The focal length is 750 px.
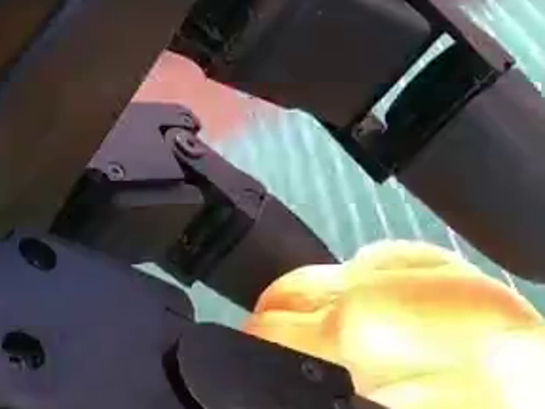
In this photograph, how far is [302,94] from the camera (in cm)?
10.9

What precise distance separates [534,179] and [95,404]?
84 millimetres

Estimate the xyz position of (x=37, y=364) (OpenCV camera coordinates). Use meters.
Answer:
(-0.020, 0.014, 0.062)

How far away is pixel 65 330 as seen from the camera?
0.067 m

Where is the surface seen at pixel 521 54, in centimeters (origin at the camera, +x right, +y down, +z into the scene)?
(9.5, -5.7, 30.5)

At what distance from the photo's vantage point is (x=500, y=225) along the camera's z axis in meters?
0.127

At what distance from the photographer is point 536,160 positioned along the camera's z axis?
0.121 meters

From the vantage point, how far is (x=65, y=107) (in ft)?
0.233

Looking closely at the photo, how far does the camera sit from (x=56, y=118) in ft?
0.234

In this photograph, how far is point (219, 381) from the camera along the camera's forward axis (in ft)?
0.240

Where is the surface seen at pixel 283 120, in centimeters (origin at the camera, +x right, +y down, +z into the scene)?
(0.5, -4.0, 36.7)

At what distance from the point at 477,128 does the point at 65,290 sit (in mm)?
72

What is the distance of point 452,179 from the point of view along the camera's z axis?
12.3cm

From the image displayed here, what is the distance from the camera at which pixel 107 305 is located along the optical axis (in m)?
0.072
